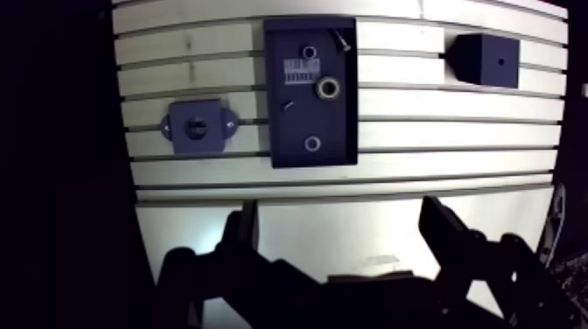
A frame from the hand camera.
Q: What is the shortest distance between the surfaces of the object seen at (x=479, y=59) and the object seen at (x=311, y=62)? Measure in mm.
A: 152
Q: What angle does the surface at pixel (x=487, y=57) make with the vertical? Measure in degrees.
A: 88
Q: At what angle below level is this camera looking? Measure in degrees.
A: 72
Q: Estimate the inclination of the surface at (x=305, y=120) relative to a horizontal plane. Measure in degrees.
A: 1
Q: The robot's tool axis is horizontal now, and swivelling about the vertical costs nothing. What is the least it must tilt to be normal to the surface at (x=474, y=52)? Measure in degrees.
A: 7
